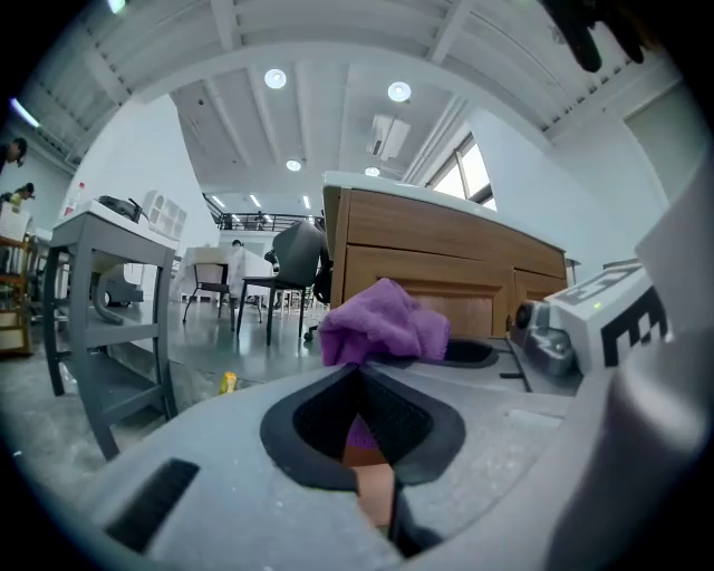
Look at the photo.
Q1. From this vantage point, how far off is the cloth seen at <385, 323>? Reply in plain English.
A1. Depth: 10.6 centimeters.

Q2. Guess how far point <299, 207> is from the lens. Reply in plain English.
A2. Roughly 703.4 centimeters from the viewpoint.

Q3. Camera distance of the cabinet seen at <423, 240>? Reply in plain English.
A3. 20.1 centimeters, roughly.

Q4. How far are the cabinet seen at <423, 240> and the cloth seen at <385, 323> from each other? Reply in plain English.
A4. roughly 13.9 centimeters

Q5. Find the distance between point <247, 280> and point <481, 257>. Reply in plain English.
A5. Around 127.6 centimeters.

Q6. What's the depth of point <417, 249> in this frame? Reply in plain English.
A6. The depth is 19.8 centimeters.

